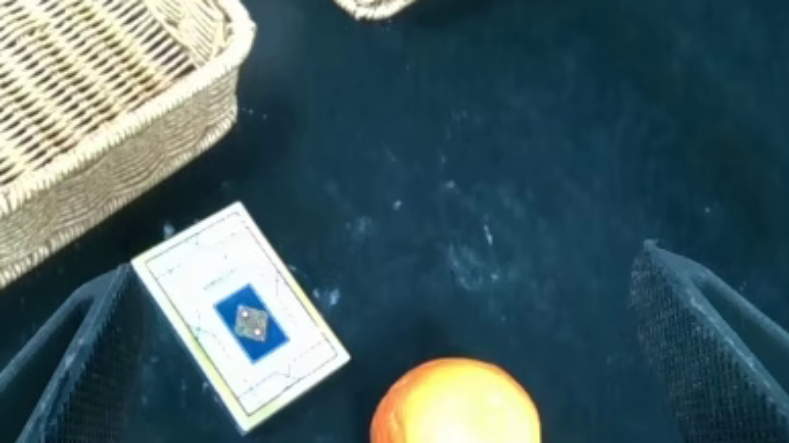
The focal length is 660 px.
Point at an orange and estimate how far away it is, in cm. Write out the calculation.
Position in the image: (456, 423)
Edge pixels: (370, 439), (538, 439)
Apparent span = 538 - 370 = 168 px
Physical span ≈ 7.0 cm
Depth = focal length · physical span / apparent span = 660 · 7.0 / 168 = 27.5 cm
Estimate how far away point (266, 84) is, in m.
0.366
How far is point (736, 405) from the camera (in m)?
0.090
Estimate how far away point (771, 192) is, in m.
0.429
